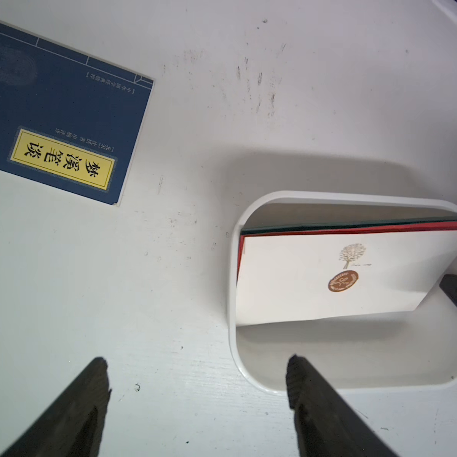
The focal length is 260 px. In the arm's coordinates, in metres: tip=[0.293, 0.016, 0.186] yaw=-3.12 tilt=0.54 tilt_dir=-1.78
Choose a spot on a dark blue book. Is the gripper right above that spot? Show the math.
Dark blue book: at (34, 114)
Where the gripper would land: (181, 285)
Error right in the image ≈ -0.145 m
Error up in the image ≈ 0.159 m
Image right, in the arm's axes = (cos(yaw), sin(yaw)) = (cos(-3.12), sin(-3.12)) = (-1.000, -0.022)
Image up, in the arm's axes = (-sin(yaw), cos(yaw)) = (0.022, -1.000)
Move = error right × image right + error up × image up = -0.145 × (-1.000, -0.022) + 0.159 × (0.022, -1.000) = (0.148, -0.156) m
New position = tip + move = (0.293, 0.016) + (0.148, -0.156) = (0.441, -0.140) m
Length of the move = √(0.148² + (-0.156)²) = 0.215 m
Lined up (within 0.02 m)? 0.215 ≥ 0.02, so no
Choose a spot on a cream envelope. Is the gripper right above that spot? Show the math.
Cream envelope: at (336, 284)
Where the gripper would land: (181, 285)
Error right in the image ≈ 0.143 m
Error up in the image ≈ 0.006 m
Image right, in the arm's axes = (cos(yaw), sin(yaw)) = (cos(-3.12), sin(-3.12)) = (-1.000, -0.022)
Image up, in the arm's axes = (-sin(yaw), cos(yaw)) = (0.022, -1.000)
Move = error right × image right + error up × image up = 0.143 × (-1.000, -0.022) + 0.006 × (0.022, -1.000) = (-0.143, -0.009) m
New position = tip + move = (0.293, 0.016) + (-0.143, -0.009) = (0.150, 0.007) m
Length of the move = √((-0.143)² + (-0.009)²) = 0.143 m
Lined up (within 0.02 m)? 0.143 ≥ 0.02, so no
